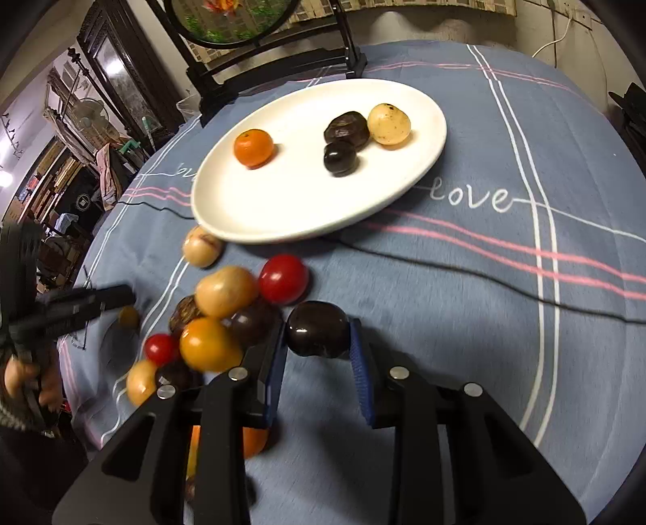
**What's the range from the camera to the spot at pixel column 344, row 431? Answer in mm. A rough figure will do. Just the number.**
111

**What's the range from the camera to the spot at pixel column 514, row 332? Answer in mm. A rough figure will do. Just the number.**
101

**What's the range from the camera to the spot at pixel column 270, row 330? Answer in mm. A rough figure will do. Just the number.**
146

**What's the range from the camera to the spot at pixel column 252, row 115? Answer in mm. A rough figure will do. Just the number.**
281

